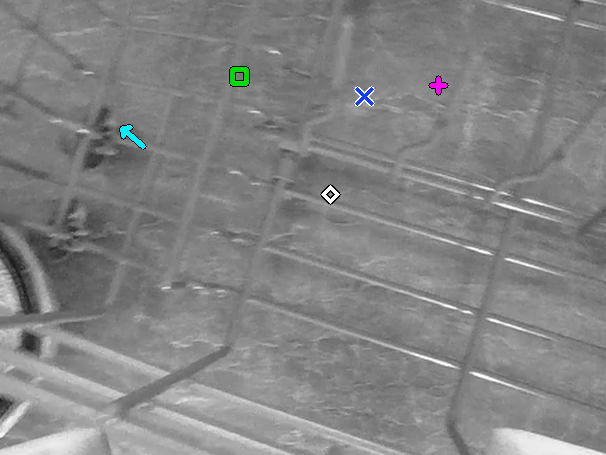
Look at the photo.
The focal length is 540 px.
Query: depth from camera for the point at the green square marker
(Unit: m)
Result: 0.31
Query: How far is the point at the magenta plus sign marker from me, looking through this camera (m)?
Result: 0.30
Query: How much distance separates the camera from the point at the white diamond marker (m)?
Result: 0.29
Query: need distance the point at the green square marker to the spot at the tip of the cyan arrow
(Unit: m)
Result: 0.07
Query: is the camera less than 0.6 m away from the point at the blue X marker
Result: Yes
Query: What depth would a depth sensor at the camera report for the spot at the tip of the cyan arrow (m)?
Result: 0.31
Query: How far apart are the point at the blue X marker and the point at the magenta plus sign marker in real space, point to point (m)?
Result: 0.04
